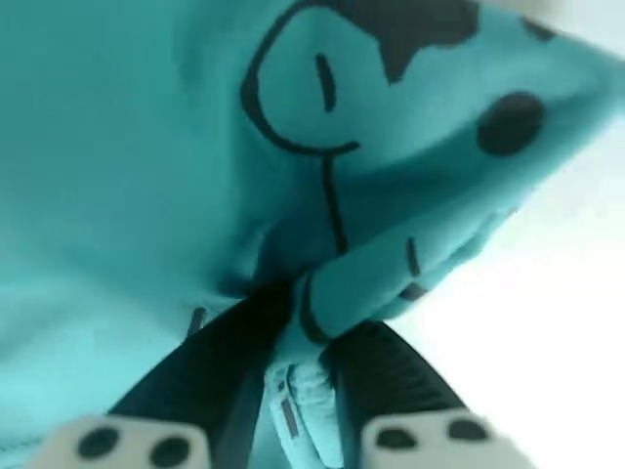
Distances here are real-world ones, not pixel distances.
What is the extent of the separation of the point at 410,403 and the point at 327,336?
3.0 cm

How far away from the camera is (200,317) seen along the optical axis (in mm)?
134

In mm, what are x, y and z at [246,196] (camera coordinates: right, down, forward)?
(-20, -10, 118)

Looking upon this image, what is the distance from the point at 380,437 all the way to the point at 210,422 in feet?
0.101

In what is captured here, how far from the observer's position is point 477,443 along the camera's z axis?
0.074m

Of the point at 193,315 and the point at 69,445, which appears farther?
the point at 193,315

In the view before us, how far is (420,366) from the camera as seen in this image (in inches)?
3.87

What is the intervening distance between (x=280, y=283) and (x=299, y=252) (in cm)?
1.1

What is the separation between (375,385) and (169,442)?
0.041 m

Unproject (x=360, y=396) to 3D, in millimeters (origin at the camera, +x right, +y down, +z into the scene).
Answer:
(8, 33, 89)

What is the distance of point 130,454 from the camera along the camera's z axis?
70 millimetres

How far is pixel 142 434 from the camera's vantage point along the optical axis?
0.074m

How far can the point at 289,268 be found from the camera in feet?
0.409

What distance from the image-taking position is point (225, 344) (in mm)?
103

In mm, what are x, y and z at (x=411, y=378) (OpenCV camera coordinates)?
(19, 31, 94)

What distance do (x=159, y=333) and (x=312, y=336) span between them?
5.4 centimetres

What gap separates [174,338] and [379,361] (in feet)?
0.228

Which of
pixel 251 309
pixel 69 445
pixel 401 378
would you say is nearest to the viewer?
pixel 69 445

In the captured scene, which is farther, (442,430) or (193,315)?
(193,315)

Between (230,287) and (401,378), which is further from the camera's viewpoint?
(230,287)

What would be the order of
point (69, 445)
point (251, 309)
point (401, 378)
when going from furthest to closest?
point (251, 309) → point (401, 378) → point (69, 445)

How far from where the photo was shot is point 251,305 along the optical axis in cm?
11.8

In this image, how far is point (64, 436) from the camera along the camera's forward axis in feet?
0.240
